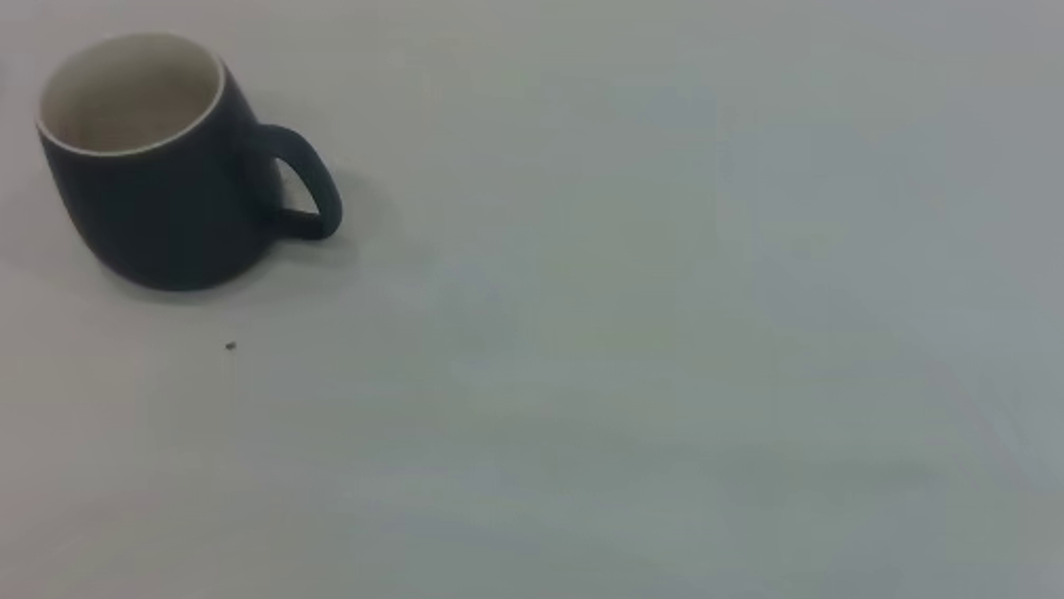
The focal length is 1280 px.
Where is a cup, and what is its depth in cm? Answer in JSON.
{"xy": [161, 157], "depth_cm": 53.9}
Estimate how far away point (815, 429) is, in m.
0.562
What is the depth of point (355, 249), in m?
0.621
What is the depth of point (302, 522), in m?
0.538
